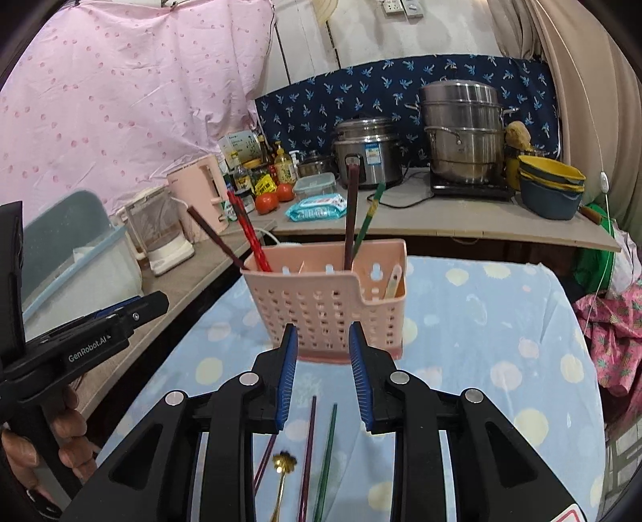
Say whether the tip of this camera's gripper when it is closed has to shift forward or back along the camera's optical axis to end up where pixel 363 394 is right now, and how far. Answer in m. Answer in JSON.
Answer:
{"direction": "back", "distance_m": 0.051}

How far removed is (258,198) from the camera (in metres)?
0.85

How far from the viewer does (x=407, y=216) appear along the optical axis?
0.62m

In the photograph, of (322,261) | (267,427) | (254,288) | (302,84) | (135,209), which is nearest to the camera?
(267,427)

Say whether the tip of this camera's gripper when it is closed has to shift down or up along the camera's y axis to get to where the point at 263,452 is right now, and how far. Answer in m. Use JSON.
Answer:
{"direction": "down", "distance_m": 0.175}

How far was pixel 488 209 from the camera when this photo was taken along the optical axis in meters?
0.58

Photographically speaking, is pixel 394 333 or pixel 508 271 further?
pixel 508 271

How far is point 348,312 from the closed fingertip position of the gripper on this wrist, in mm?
145

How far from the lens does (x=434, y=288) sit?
406 mm

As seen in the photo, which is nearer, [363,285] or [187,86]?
[363,285]

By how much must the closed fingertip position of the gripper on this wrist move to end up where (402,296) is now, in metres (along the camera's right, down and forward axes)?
(0.085, -0.007, 0.128)

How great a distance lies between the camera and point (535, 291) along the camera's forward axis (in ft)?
1.09

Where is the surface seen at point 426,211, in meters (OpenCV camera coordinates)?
(0.284, -0.158, 0.626)

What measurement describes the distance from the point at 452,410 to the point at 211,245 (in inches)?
27.87

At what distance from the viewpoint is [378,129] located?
2.457ft

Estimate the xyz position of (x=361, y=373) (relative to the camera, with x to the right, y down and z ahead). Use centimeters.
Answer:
(1.4, 3.9, 8.7)

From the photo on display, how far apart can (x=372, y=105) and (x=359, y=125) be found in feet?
0.95

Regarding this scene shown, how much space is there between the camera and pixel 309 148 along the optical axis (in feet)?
3.89

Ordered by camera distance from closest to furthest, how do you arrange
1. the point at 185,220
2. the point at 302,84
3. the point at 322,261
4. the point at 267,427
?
the point at 267,427, the point at 322,261, the point at 185,220, the point at 302,84

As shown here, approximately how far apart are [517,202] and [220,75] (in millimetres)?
1284

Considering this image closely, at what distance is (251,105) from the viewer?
3.467 ft

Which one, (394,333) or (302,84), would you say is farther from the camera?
(302,84)

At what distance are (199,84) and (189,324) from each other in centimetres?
101.1

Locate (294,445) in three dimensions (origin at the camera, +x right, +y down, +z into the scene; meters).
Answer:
(-0.032, 0.199, 0.230)

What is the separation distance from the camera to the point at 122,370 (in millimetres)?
308

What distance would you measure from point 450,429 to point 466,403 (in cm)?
1.1

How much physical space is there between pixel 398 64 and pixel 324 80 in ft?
1.13
